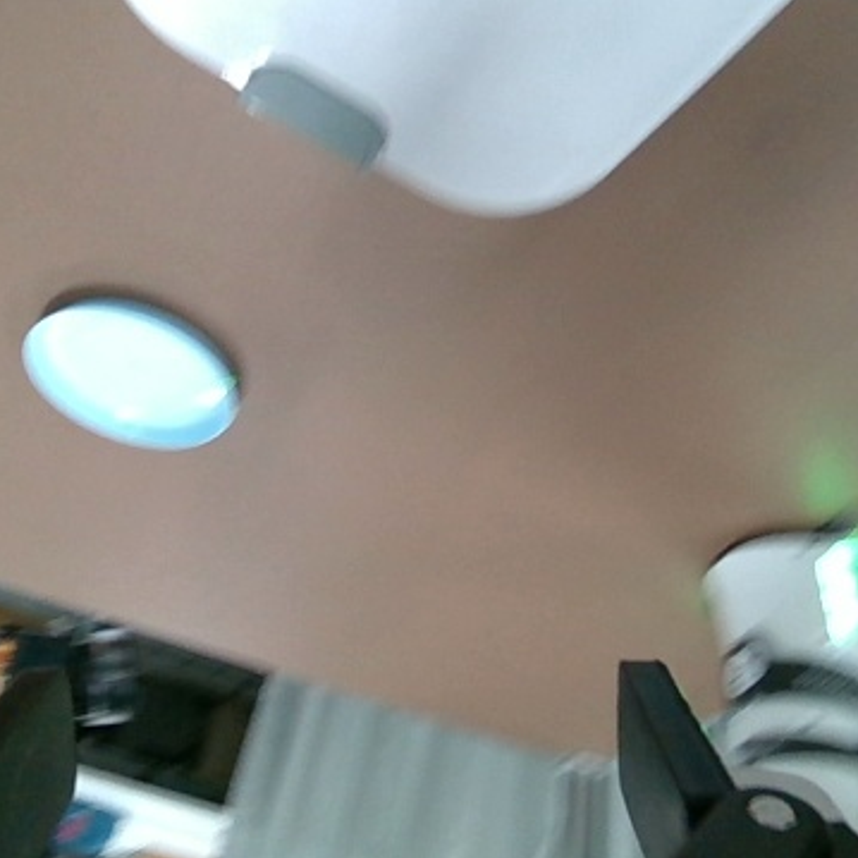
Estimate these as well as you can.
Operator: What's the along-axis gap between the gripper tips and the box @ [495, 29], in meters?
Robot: 0.22 m.
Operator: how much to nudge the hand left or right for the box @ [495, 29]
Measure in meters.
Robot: Right by 0.05 m.
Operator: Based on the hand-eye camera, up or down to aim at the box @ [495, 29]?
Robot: Up.
